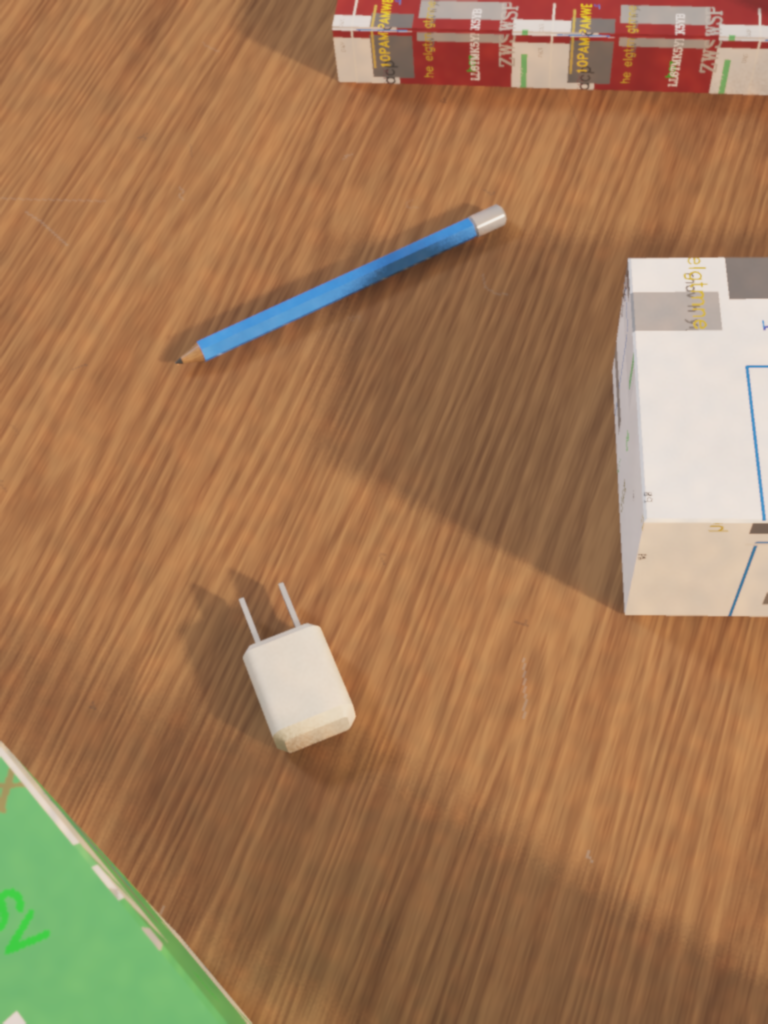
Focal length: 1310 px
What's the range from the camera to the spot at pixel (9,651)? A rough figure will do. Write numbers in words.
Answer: Four hundred three millimetres.
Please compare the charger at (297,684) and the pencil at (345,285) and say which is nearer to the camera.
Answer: The charger.
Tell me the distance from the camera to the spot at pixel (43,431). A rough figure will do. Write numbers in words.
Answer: Four hundred forty-three millimetres.
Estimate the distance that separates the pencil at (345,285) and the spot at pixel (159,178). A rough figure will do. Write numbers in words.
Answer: Ninety-six millimetres.
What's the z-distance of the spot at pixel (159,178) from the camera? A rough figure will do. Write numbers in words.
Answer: Four hundred ninety-nine millimetres.
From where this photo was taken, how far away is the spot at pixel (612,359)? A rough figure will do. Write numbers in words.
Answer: Four hundred forty-two millimetres.
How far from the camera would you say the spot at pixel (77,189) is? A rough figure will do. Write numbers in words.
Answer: Four hundred ninety-nine millimetres.
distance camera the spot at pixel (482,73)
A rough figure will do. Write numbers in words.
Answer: Five hundred seven millimetres.
